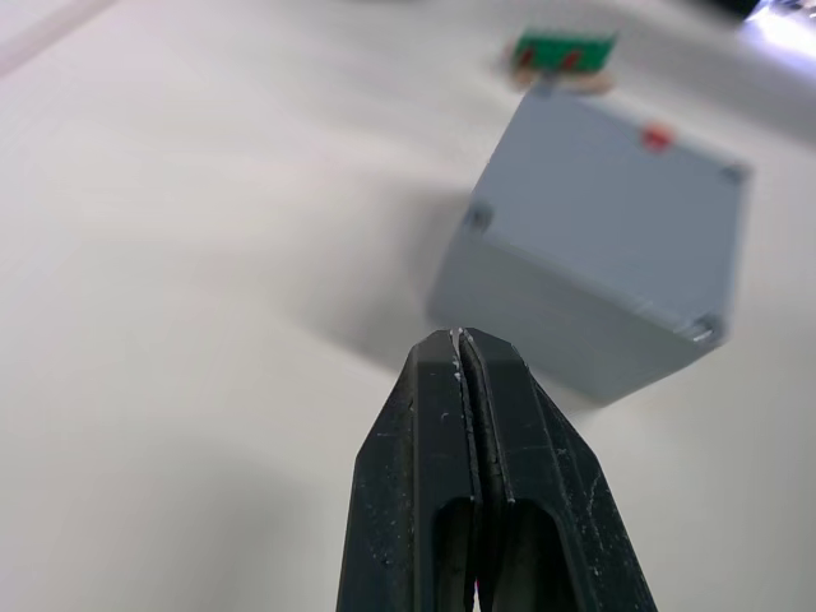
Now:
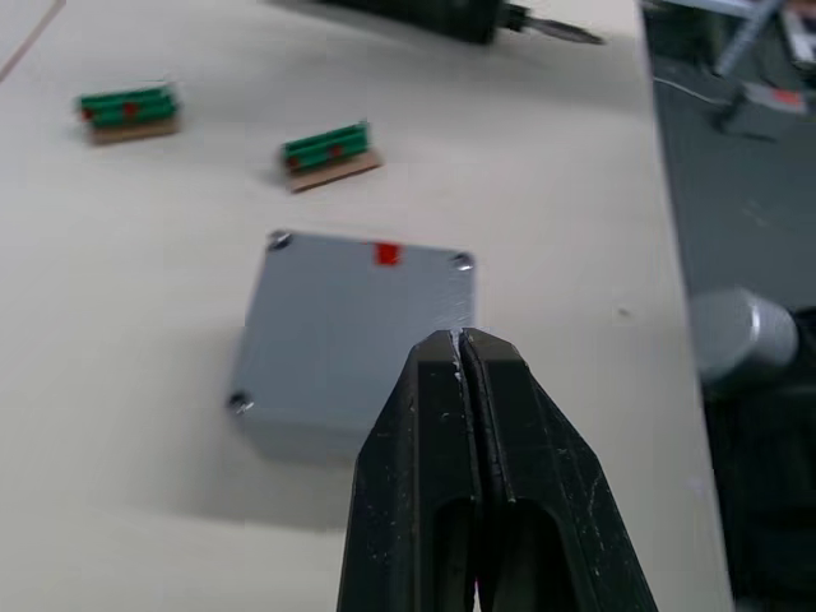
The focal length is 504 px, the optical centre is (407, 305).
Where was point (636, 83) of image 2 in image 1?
out of view
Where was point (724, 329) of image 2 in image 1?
out of view
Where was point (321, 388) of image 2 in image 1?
[565, 241]
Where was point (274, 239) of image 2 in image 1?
[535, 86]
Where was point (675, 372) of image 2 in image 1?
out of view
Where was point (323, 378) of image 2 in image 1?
[569, 231]
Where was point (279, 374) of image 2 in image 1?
[522, 212]
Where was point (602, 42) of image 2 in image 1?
out of view
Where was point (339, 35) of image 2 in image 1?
out of view
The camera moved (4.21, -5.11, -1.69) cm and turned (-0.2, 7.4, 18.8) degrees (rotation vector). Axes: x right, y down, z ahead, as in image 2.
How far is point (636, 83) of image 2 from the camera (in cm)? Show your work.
Match in image 1: out of view, so can't triangulate
Depth by eye ≈ 32.8 cm
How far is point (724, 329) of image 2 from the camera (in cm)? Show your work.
Match in image 1: out of view, so can't triangulate
Depth by eye ≈ 36.1 cm
